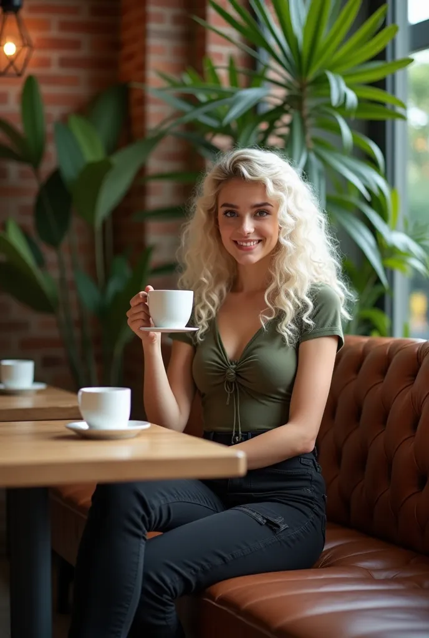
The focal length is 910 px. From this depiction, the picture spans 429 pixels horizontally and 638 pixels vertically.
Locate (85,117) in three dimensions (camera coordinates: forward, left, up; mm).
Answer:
(4023, 570, 889)

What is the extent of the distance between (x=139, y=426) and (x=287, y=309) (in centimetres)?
63

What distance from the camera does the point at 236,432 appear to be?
2107 mm

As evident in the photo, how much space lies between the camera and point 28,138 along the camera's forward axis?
3.68m

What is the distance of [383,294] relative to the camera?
3359mm

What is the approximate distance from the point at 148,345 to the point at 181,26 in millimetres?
2278

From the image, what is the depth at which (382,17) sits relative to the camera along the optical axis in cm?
280

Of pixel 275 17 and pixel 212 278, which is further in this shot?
pixel 275 17

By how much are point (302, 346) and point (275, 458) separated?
27 centimetres

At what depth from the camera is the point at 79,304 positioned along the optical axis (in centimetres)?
411

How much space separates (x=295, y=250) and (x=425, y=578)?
81 cm

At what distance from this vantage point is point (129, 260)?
4.14 metres

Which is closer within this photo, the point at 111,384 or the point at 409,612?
the point at 409,612

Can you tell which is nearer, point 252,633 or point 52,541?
point 252,633

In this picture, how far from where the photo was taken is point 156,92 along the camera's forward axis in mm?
3191

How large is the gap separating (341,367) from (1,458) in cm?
141

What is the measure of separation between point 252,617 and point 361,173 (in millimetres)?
1618

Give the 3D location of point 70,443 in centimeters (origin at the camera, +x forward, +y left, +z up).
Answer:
(152, 24, -21)

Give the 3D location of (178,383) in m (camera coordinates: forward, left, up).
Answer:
(2.29, 0.09, -0.16)

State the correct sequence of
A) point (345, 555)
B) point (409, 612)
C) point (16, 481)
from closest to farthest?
point (16, 481), point (409, 612), point (345, 555)

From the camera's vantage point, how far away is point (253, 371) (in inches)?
82.7

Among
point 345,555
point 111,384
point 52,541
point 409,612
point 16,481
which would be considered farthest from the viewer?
point 111,384

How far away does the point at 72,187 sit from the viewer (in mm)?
3473
